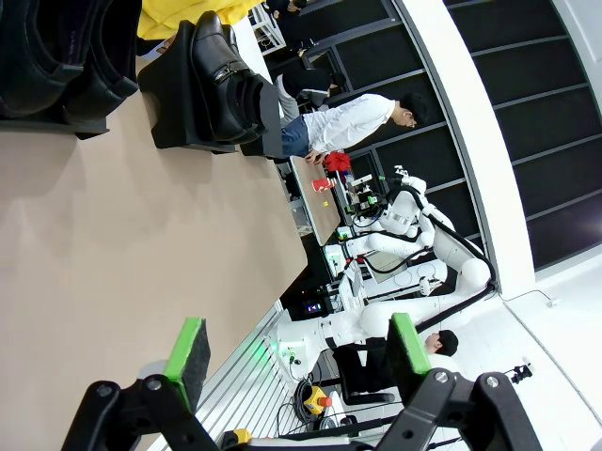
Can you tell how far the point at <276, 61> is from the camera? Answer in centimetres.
460.6 centimetres.
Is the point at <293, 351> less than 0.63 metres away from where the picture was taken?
No.
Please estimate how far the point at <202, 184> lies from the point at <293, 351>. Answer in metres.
0.638 metres.
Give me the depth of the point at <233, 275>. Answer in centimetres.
68.5 centimetres.
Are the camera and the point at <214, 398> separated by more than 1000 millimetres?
No.
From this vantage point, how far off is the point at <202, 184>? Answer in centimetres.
67.3 centimetres.
